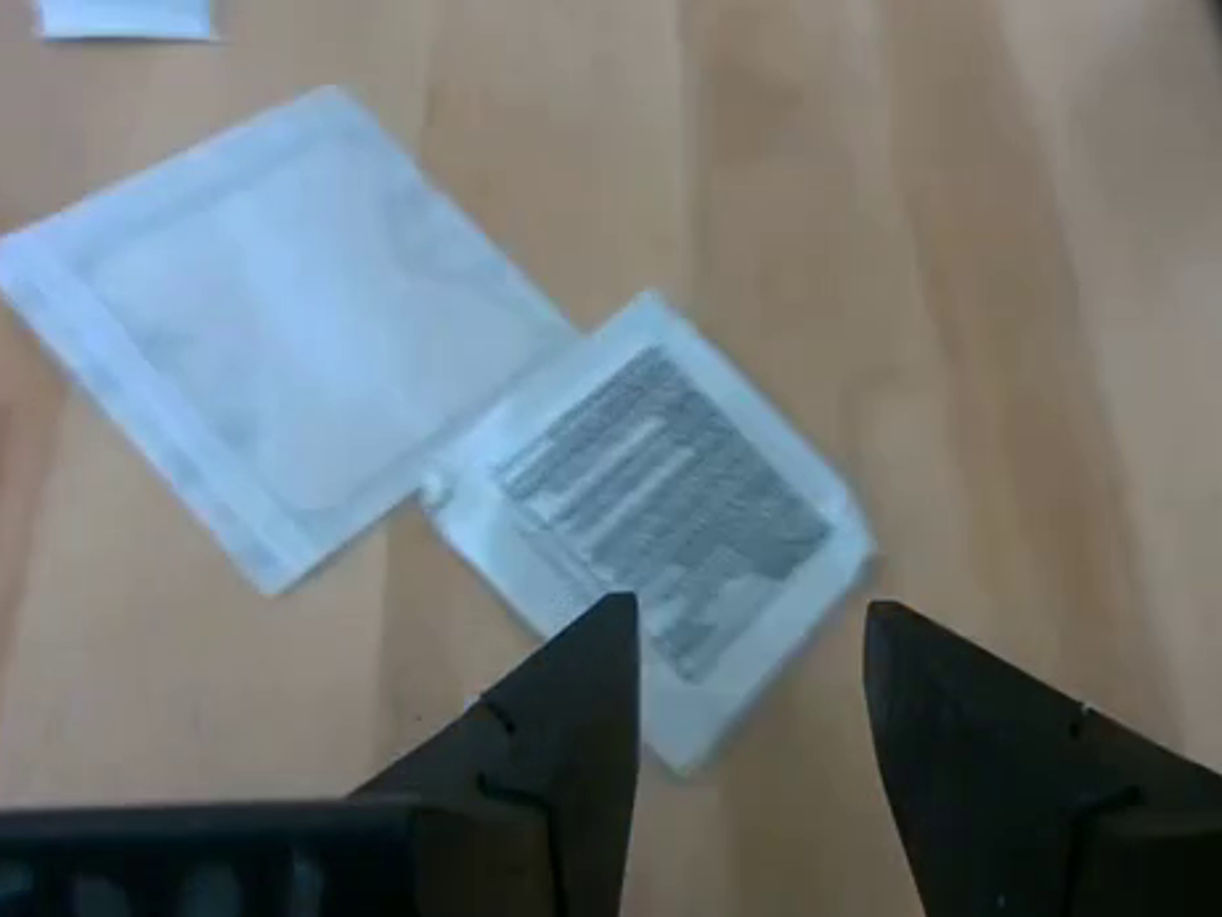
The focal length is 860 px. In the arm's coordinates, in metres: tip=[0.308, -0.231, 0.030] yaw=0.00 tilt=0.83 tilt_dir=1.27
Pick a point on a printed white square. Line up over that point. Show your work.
Printed white square: at (664, 518)
Going straight down, the gripper lands at: (722, 660)
Offset right in the image: about -0.009 m
Offset up in the image: about 0.021 m
Image right, in the arm's axes = (cos(yaw), sin(yaw)) = (cos(0.00), sin(0.00)) = (1.000, 0.000)
Image up, in the arm's axes = (-sin(yaw), cos(yaw)) = (0.000, 1.000)
Move = offset right * image right + offset up * image up = -0.009 * (1.000, 0.000) + 0.021 * (0.000, 1.000) = (-0.009, 0.021) m
New position = tip + move = (0.308, -0.231) + (-0.009, 0.021) = (0.299, -0.210) m
Length of the move = sqrt((-0.009)^2 + 0.021^2) = 0.023 m
Lined up before moving (within 0.02 m)? 0.023 >= 0.02, so no
